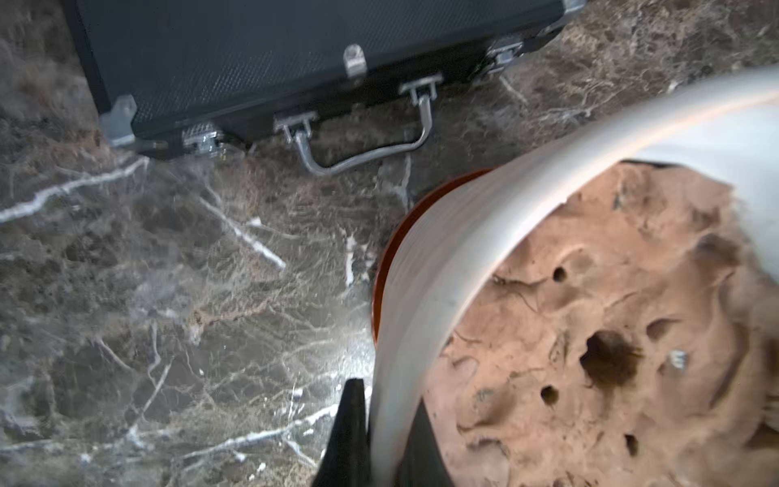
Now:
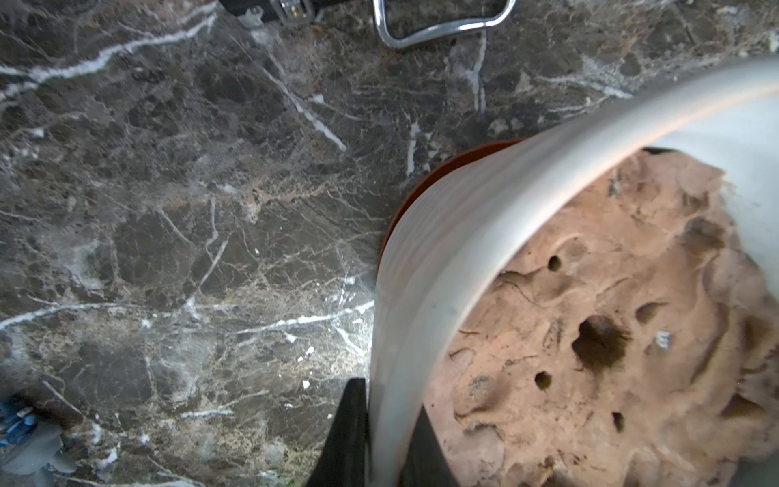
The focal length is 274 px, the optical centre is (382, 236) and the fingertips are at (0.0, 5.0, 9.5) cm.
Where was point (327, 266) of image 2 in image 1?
[274, 379]
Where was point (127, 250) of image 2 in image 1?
[65, 383]
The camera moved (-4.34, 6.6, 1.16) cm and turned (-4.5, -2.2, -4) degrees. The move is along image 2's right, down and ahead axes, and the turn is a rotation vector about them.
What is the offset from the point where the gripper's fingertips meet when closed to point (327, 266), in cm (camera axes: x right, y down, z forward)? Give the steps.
Same point in image 1: (274, 379)
Lens distortion: small, but non-square pixels can throw off triangulation
Estimated depth ≈ 23.4 cm
Right of the camera ≈ -4.7 cm
Down from the camera ≈ 2.4 cm
Offset = (right, down, depth) − fingertips = (-4.7, 2.4, 23.4) − (0.0, 5.0, 9.5) = (-4.7, -2.6, 13.9) cm
Would closing now pinch that exact spot? no
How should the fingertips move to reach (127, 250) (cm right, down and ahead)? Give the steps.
Same point in image 1: (65, 383)
Lens distortion: small, but non-square pixels can throw off triangulation
Estimated depth ≈ 22.9 cm
Right of the camera = (x − centre x) × depth ÷ focal length = (127 − 382) × 22.9 ÷ 274 = -21.3 cm
Down from the camera = (y − centre y) × depth ÷ focal length = (250 − 236) × 22.9 ÷ 274 = 1.2 cm
Offset = (right, down, depth) − fingertips = (-21.3, 1.2, 22.9) − (0.0, 5.0, 9.5) = (-21.3, -3.8, 13.4) cm
Would closing now pinch that exact spot? no
